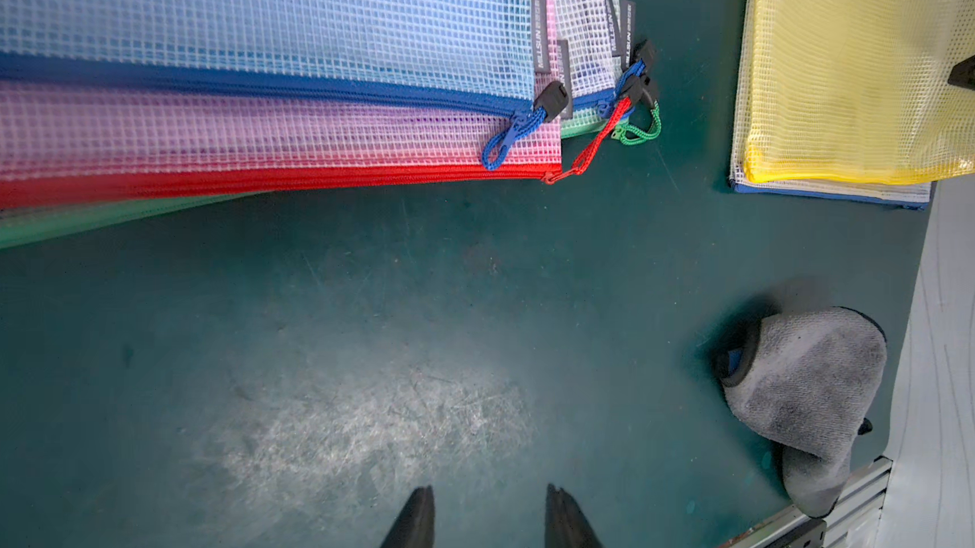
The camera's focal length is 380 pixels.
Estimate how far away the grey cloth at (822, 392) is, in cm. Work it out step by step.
True size ≈ 12.6 cm
Edges: (759, 435), (886, 349)
Size in pixels = √((886 - 759)² + (435 - 349)²) = 153 px
Distance = focal length · true size / size in pixels = 380 · 12.6 / 153 = 31.3 cm
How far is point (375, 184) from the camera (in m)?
0.153
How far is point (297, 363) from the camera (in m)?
0.165
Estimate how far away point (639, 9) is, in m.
0.215
